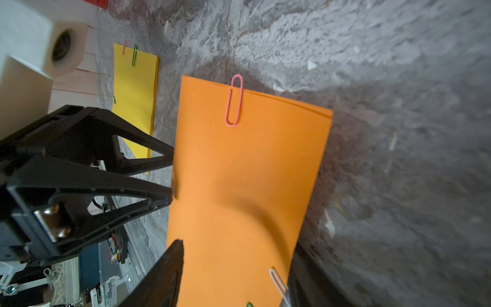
<question>Determine if the end effector, advanced 20 inches along its pointing direction, would still be short of the green paperclip at pixel column 135, row 49. Answer yes or no.</question>
<answer>No.</answer>
<question>Lateral shift needed to align the end effector with the yellow document at pixel column 135, row 79 in inches? Tell me briefly.</question>
<answer>Close to 5.9 inches to the left.</answer>
<question>Tell me the up/down offset of the yellow document at pixel column 135, row 79 relative to the end effector's line of sight in the wrist image. Measure in inches. Tell me briefly.</question>
<answer>Should be 2.5 inches up.</answer>
<question>For alignment with the orange document at pixel column 246, row 168, how should the TCP move across and up or down in its own frame in inches? Answer in a sentence.</question>
<answer>Translate 0.2 inches to the right and 1.3 inches up.</answer>
<question>how to center the jaws on the pink paperclip at pixel column 236, row 76? left or right, up or down, how much
Measure in inches. Answer in a sentence.</question>
<answer>Move 0.0 inches to the left and 3.1 inches up to align with the pink paperclip at pixel column 236, row 76.</answer>
<question>wrist camera: gripper needs up or down to point at the green paperclip at pixel column 135, row 49? Tell me briefly.</question>
<answer>Up, in the image.</answer>
